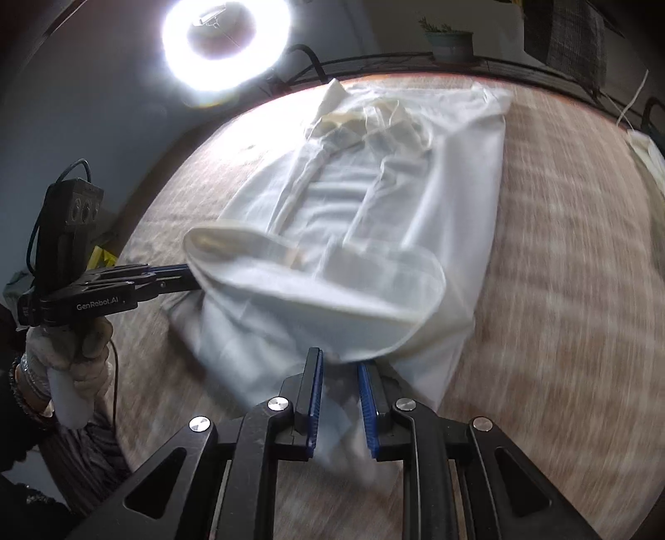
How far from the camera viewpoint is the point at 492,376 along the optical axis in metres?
0.095

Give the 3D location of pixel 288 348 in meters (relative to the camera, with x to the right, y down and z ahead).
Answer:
(-0.025, 0.032, 0.132)

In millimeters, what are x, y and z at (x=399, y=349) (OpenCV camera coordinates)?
(27, 26, 104)

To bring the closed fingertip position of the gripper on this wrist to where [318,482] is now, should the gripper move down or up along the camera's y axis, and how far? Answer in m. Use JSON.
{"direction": "down", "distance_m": 0.059}

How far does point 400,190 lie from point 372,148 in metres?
0.065

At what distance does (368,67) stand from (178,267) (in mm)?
859

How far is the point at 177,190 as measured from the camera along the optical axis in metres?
0.349

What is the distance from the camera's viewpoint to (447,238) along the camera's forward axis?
0.421ft

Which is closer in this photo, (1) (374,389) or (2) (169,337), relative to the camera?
(1) (374,389)

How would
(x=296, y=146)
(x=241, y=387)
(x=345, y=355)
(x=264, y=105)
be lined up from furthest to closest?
(x=264, y=105), (x=296, y=146), (x=241, y=387), (x=345, y=355)

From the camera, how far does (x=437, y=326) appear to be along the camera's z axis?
0.104m

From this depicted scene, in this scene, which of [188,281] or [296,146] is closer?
[188,281]

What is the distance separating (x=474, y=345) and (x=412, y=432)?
0.200 feet

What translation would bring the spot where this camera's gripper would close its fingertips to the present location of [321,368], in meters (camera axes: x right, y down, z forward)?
(-0.007, -0.003, -0.025)

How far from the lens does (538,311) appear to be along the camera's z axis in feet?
0.322

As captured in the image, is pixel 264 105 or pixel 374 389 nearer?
pixel 374 389

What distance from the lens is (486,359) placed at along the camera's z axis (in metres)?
0.099

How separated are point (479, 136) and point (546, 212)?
0.307ft

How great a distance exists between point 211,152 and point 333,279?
1.317 feet

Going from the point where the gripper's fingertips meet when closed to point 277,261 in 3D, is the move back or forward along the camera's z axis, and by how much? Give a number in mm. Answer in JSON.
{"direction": "forward", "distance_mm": 39}

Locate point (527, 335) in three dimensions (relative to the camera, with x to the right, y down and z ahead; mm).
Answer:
(92, 23, 96)

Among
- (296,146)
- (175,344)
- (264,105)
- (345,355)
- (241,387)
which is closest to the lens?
(345,355)

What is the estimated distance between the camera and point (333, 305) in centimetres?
11.9

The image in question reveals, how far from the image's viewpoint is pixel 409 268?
12.3 cm

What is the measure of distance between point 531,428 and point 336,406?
95 millimetres

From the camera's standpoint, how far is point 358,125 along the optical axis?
21.9cm

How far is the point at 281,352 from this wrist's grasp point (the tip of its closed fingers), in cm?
3.0
